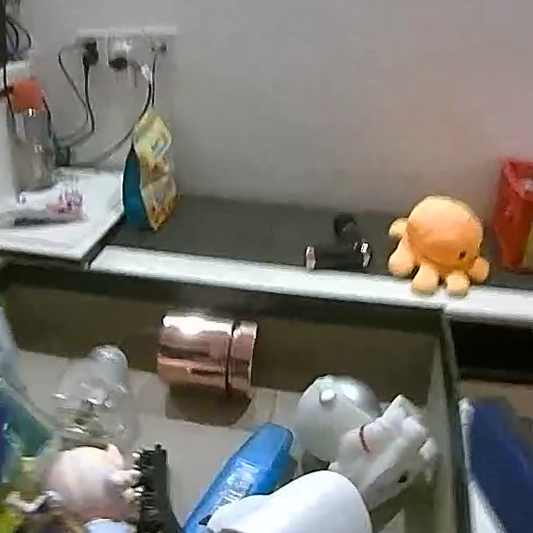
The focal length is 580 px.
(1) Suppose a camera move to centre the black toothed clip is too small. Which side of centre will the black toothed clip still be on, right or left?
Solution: left
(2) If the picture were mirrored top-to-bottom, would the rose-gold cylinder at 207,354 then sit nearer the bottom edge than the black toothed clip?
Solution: yes
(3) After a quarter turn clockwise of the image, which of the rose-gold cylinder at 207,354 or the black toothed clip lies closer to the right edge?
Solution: the rose-gold cylinder
